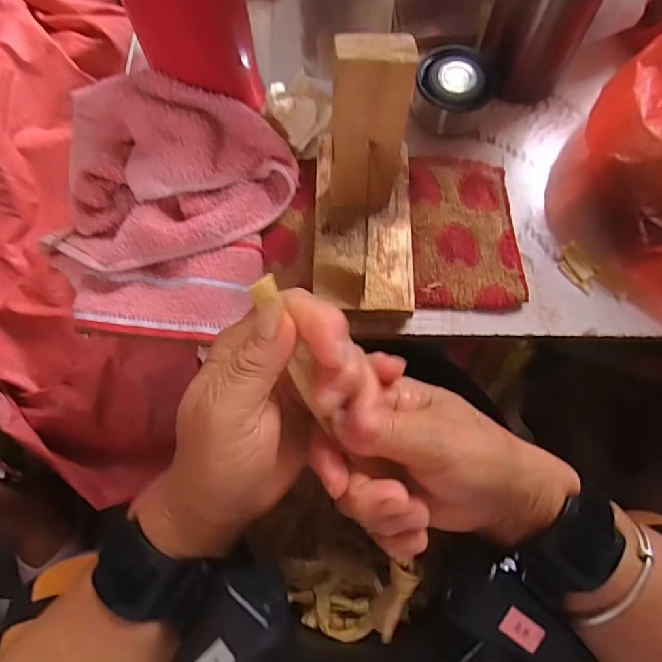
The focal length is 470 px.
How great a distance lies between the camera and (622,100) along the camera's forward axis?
334 mm

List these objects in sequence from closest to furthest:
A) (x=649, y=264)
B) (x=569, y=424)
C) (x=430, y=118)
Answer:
(x=649, y=264)
(x=430, y=118)
(x=569, y=424)

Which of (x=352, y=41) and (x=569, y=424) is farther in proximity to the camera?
(x=569, y=424)

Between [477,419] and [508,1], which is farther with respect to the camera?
[508,1]

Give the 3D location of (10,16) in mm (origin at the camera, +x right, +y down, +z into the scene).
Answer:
(-393, -385, 580)

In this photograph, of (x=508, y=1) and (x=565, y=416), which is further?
(x=565, y=416)

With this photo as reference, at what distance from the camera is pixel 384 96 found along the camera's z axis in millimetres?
262

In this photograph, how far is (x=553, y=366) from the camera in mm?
622

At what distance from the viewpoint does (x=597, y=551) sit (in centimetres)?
23.2

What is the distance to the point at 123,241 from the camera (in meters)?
0.334

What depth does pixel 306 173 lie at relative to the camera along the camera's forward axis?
0.378 metres

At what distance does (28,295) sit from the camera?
1.980 feet

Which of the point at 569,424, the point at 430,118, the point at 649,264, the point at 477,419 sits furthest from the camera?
the point at 569,424

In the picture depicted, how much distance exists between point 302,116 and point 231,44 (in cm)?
6.7

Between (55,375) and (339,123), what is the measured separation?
0.502 meters

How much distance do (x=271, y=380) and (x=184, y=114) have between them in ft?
0.761

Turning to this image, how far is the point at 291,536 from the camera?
54.7cm

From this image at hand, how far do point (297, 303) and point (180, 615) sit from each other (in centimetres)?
15.8

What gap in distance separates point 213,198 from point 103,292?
107mm

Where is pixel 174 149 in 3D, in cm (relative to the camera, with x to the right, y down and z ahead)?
(-11.1, -12.9, 33.6)

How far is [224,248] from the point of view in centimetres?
34.8

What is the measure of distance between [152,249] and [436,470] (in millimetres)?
244

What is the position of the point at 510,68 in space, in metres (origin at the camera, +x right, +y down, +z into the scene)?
(0.146, -0.213, 0.385)
